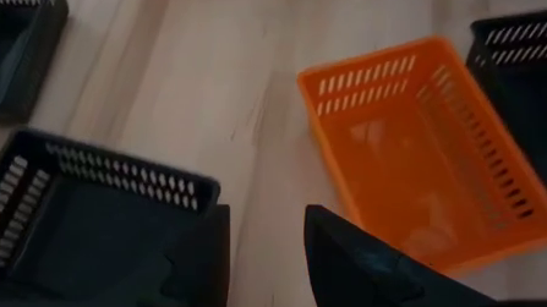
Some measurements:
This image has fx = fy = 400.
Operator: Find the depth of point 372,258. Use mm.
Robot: About 75 millimetres
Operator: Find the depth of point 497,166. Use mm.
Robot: About 277 millimetres
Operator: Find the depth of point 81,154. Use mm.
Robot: About 266 millimetres
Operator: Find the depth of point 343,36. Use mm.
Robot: About 369 millimetres
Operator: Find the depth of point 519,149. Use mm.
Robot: About 263 millimetres
